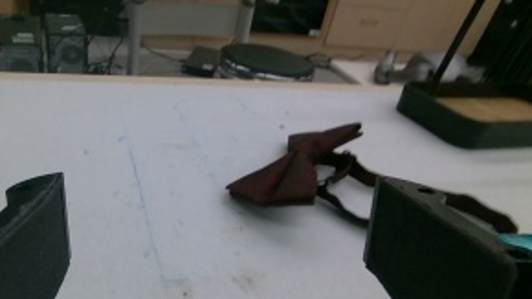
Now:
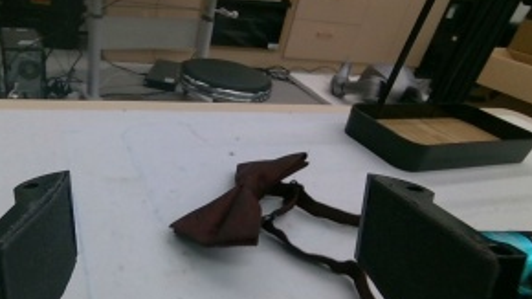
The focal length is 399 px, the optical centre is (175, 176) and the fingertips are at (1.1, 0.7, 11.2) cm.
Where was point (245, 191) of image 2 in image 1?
[300, 155]
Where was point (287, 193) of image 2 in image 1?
[339, 163]
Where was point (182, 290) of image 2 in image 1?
[240, 245]
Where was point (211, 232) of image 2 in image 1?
[267, 193]
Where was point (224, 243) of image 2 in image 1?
[281, 202]
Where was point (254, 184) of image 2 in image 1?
[308, 150]
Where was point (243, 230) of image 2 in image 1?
[300, 190]
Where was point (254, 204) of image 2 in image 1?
[309, 168]
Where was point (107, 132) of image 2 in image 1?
[160, 105]
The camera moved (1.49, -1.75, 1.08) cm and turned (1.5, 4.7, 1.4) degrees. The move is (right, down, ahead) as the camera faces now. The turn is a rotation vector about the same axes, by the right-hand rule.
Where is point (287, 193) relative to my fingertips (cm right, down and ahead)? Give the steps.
In image 1: (339, 163)
Lens distortion: small
With the camera's turn undone = (339, 163) rotated by (-1.5, -4.7, -1.4) degrees = (302, 170)
Parallax in y = 170 - 193 = -23 px
Pixels from centre = 170 - 176 = -6 px
Depth = (focal length * move down - pixels from centre * move ahead) / parallax = (399 * (-1.75) - (-6) * 1.08) / (-23) = (-698.25 - (-6.48)) / (-23) = -691.77 / (-23) = 30.1 cm
Right of the camera = (x - centre x) * depth / focal length = (287 - 175) * 30.1 / 399 = 8.4 cm
Down from the camera = (y - centre y) * depth / focal length = (193 - 176) * 30.1 / 399 = 1.3 cm
Offset = (right, down, depth) - fingertips = (8.4, 1.3, 30.1) - (1.1, 0.7, 11.2) = (7.3, 0.6, 18.9) cm
Between the fingers? no
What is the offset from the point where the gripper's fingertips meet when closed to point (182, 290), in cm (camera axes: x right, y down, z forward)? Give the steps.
In image 1: (240, 245)
Lens distortion: small
With the camera's turn undone = (240, 245) rotated by (-1.5, -4.7, -1.4) degrees = (209, 254)
Parallax in y = 254 - 290 = -36 px
Pixels from centre = 254 - 176 = 78 px
Depth = (focal length * move down - pixels from centre * move ahead) / parallax = (399 * (-1.75) - 78 * 1.08) / (-36) = (-698.25 - 84.24) / (-36) = -782.49 / (-36) = 21.7 cm
Right of the camera = (x - centre x) * depth / focal length = (182 - 175) * 21.7 / 399 = 0.4 cm
Down from the camera = (y - centre y) * depth / focal length = (290 - 176) * 21.7 / 399 = 6.2 cm
Offset = (right, down, depth) - fingertips = (0.4, 6.2, 21.7) - (1.1, 0.7, 11.2) = (-0.7, 5.5, 10.5) cm
Between the fingers? no
